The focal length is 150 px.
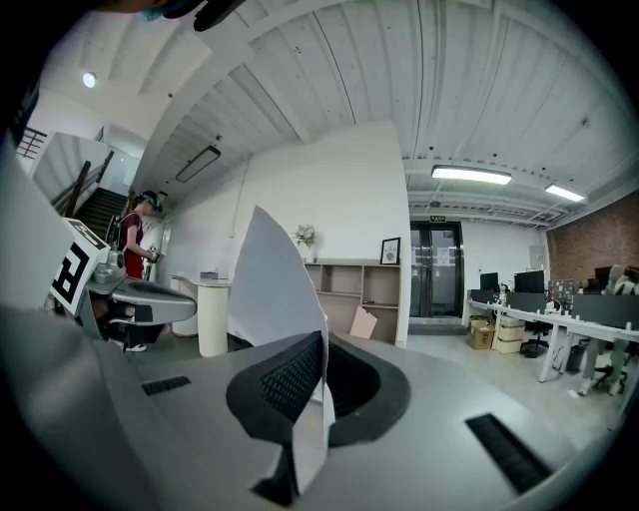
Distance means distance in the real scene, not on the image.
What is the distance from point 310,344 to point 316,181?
1.61 meters

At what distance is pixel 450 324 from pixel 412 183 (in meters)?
3.40

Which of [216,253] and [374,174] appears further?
[216,253]

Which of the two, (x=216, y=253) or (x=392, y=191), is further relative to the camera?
(x=216, y=253)

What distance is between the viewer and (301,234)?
1190mm

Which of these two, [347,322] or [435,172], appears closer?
[347,322]

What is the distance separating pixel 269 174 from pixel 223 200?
0.94 metres

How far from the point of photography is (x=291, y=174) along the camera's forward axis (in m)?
1.59

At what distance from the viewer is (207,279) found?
56.76 inches

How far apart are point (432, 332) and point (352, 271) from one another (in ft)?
10.39

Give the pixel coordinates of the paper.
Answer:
(268, 288)

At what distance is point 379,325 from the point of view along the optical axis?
41.55 inches

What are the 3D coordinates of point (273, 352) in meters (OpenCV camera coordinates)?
(-0.027, 0.051, 0.070)

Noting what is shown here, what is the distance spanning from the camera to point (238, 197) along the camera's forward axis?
188.3cm

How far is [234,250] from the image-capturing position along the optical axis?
174.1 centimetres

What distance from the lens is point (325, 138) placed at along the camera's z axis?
151.6 centimetres

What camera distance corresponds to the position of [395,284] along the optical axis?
1.06m

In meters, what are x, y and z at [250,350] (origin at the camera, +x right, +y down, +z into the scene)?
(-0.040, 0.051, 0.070)
